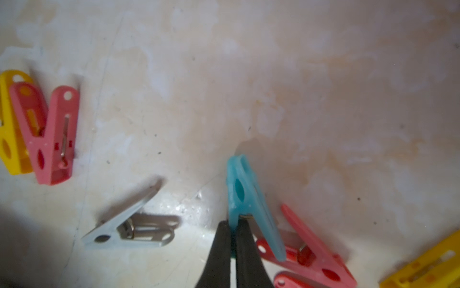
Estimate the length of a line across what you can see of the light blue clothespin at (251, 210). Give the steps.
Actual span ~ 2.2 cm
Opposite edges: (228, 220), (266, 205)
Apparent span = sqrt((266 - 228)**2 + (220 - 205)**2) = 41 px
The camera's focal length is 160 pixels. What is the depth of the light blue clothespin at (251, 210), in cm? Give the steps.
Distance = focal length * actual span / apparent span = 160 * 2.2 / 41 = 8.6 cm
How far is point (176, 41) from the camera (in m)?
0.087
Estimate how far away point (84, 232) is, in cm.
11.1
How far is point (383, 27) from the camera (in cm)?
7.8
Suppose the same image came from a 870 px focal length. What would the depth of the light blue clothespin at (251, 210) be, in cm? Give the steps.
Distance = focal length * actual span / apparent span = 870 * 2.2 / 41 = 46.7 cm
